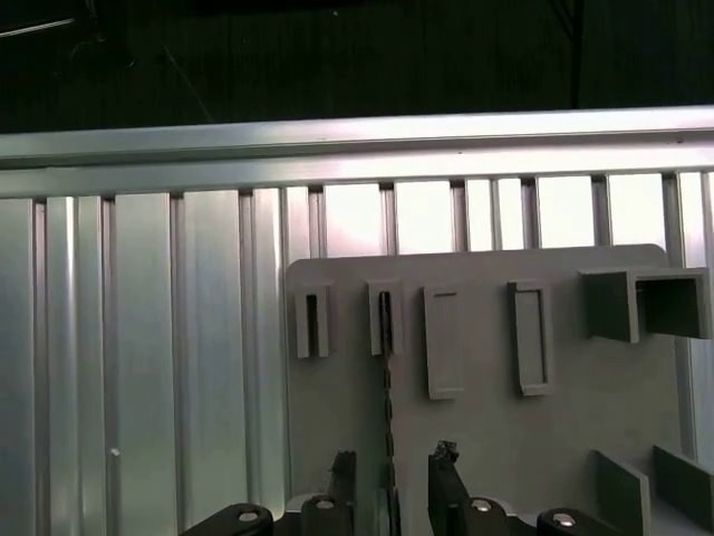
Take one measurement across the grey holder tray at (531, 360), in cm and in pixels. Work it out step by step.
Physical size ≈ 20.9 cm
Opposite edges: (289, 399), (676, 389)
Size in pixels = √((676 − 289)² + (399 − 389)²) = 387 px
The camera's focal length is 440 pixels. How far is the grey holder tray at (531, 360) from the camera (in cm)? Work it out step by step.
Depth = focal length × physical size / size in pixels = 440 × 20.9 / 387 = 23.8 cm
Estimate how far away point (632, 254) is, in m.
0.240
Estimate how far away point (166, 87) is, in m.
1.079
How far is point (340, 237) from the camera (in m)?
0.246
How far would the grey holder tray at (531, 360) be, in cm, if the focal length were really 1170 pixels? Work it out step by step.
Depth = focal length × physical size / size in pixels = 1170 × 20.9 / 387 = 63.2 cm
